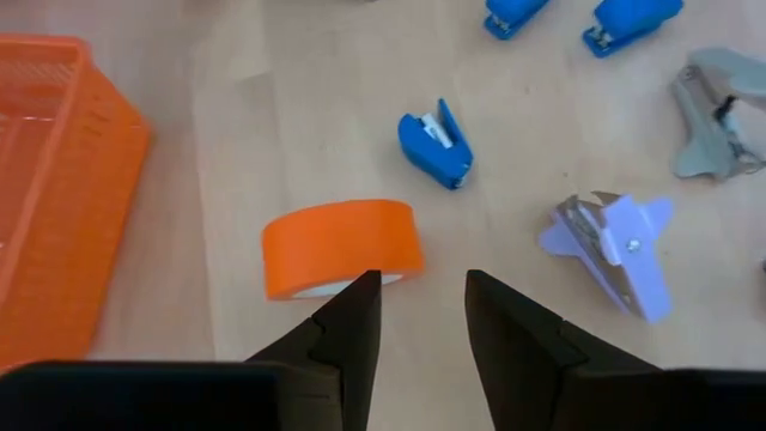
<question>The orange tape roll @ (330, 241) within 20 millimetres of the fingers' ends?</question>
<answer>No.</answer>
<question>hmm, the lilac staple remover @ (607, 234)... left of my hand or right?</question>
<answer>Right.</answer>
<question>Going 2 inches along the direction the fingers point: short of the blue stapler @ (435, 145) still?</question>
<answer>Yes.</answer>
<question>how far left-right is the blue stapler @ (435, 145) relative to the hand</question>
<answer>1.1 centimetres right.</answer>
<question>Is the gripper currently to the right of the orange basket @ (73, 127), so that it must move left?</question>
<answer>Yes.</answer>
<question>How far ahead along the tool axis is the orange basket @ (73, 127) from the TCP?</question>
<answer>6.4 centimetres.</answer>
